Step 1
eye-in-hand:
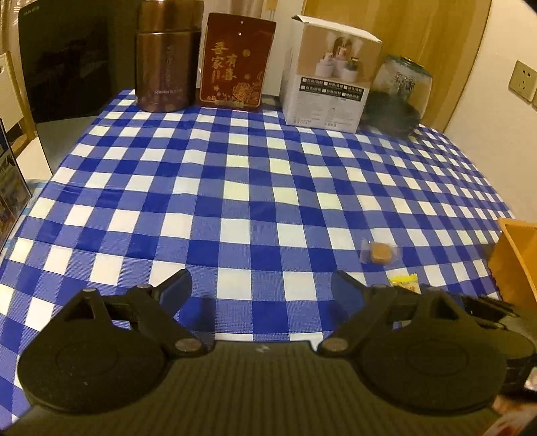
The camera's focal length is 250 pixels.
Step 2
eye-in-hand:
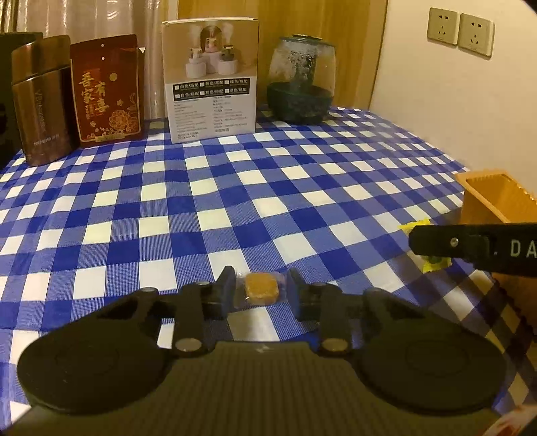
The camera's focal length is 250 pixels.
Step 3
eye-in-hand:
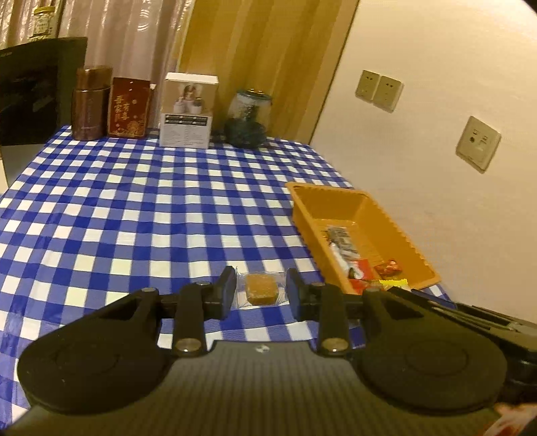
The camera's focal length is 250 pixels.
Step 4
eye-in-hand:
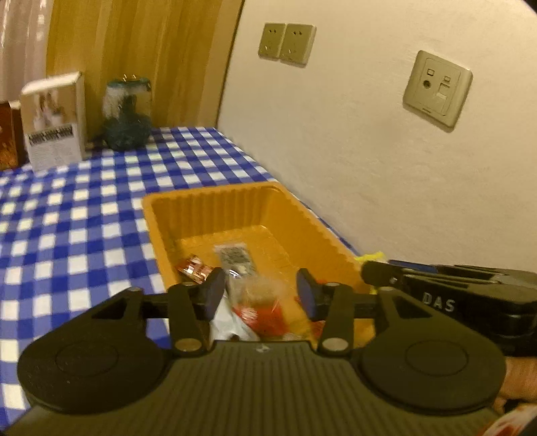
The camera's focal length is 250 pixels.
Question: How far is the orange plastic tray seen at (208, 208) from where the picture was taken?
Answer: About 34.1 centimeters

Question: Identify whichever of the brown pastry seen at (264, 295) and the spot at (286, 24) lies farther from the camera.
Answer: The spot at (286, 24)

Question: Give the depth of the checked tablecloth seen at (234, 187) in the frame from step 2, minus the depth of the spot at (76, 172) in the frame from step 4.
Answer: -14.2 centimeters

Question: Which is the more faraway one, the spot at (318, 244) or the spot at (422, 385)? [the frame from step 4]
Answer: The spot at (318, 244)

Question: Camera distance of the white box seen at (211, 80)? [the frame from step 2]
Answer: About 30.5 centimeters

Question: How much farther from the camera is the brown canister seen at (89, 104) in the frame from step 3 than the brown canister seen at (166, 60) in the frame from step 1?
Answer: 16.2 centimeters

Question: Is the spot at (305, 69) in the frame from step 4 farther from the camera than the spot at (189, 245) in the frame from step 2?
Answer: Yes

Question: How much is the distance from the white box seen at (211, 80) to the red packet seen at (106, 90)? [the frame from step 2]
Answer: About 15.7 centimeters

